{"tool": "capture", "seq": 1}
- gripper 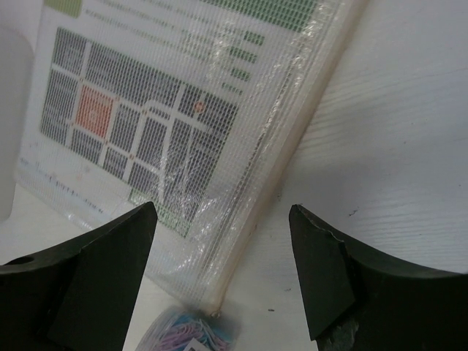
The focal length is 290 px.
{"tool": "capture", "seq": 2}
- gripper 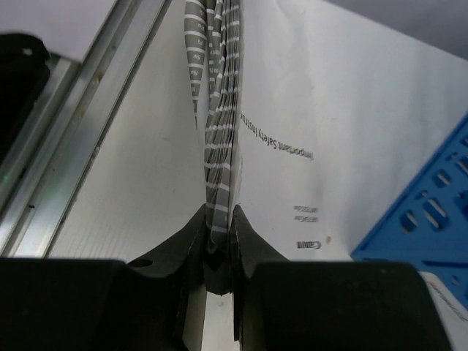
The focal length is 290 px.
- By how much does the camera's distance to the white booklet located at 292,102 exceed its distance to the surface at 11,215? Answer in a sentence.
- Relative to the surface at 11,215, the white booklet located at 292,102 is further back by 0.049 m.
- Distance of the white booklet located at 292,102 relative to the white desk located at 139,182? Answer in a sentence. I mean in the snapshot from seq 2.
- The distance from the white desk located at 139,182 to the white booklet located at 292,102 is 0.158 m.
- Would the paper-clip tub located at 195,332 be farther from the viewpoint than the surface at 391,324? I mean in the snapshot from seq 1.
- Yes
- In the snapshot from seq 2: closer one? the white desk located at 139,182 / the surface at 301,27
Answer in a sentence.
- Looking at the white desk located at 139,182 and the surface at 301,27, what sits nearer the lens is the white desk located at 139,182.
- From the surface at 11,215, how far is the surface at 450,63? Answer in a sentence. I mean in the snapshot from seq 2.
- The straight-line distance between the surface at 11,215 and the surface at 450,63 is 0.458 m.
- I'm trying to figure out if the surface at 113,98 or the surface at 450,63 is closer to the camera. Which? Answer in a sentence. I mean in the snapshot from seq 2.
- Comparing the surface at 113,98 and the surface at 450,63, the smaller distance from the camera belongs to the surface at 113,98.
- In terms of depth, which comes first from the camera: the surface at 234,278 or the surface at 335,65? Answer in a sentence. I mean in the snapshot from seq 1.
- Out of the surface at 234,278 and the surface at 335,65, closest to the camera is the surface at 335,65.
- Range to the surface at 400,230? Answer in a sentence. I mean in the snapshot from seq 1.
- Seen from the camera, the surface at 400,230 lies at a depth of 0.167 m.
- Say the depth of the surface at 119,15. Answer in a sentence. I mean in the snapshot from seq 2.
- Along the camera's viewing axis, the surface at 119,15 is 0.266 m out.
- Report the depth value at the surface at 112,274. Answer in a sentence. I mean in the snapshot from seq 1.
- Looking through the camera, the surface at 112,274 is about 0.099 m away.
